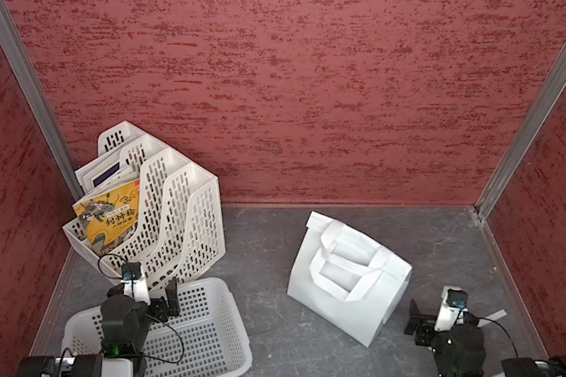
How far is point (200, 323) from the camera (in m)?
0.974
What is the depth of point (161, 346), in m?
0.938
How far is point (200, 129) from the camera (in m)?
1.062
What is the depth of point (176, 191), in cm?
95.4
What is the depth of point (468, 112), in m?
1.027
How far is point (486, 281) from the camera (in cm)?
107.7
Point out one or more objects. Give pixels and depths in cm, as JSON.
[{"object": "white booklet with blue stripe", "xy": [100, 179], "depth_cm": 95.1}]
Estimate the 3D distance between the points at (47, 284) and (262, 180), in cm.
64.1
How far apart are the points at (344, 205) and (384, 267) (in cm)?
49.3
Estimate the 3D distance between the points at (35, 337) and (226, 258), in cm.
50.2
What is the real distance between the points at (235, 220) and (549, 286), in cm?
81.8
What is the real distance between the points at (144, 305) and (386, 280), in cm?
48.1
